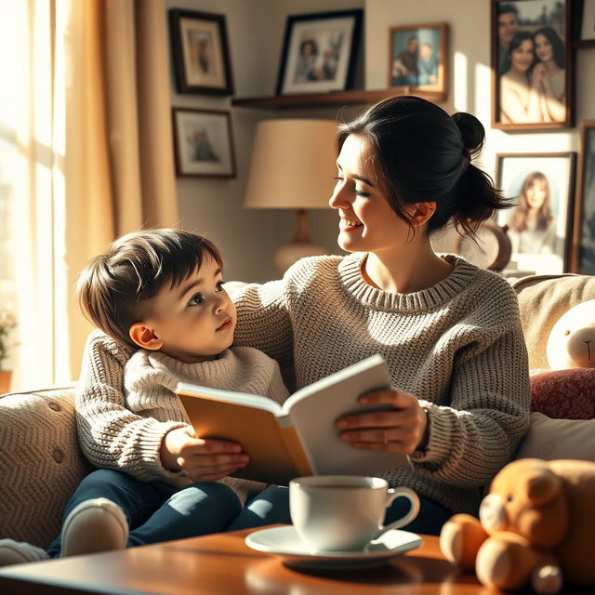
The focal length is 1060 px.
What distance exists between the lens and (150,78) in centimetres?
379

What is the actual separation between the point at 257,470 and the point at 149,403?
325 millimetres

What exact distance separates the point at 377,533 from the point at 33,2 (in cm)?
280

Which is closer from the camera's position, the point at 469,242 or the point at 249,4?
the point at 469,242

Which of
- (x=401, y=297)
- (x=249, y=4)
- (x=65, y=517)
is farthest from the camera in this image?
(x=249, y=4)

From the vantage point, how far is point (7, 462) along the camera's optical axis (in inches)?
65.9

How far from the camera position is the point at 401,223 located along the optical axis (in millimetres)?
1833

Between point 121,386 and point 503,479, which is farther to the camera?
point 121,386

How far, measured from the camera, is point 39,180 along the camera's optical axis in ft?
11.7

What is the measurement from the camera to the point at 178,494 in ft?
5.09

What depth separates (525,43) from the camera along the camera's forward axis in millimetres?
3662

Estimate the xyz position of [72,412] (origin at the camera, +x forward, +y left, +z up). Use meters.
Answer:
(1.84, 0.39, -0.20)

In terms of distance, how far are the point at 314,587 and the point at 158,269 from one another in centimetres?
83

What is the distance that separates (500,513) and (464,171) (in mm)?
935

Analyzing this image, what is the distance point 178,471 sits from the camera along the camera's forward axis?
1.63m

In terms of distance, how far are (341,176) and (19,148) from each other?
1953mm

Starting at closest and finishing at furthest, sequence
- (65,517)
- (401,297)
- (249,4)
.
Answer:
(65,517) < (401,297) < (249,4)

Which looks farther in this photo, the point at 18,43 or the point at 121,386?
the point at 18,43

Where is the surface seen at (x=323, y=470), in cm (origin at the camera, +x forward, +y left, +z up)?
(135, -3, -22)

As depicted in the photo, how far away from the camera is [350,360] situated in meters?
1.84

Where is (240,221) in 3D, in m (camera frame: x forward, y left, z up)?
(4.44, 0.24, 0.32)

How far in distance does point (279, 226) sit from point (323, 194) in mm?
748

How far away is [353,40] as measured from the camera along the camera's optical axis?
4.16 m
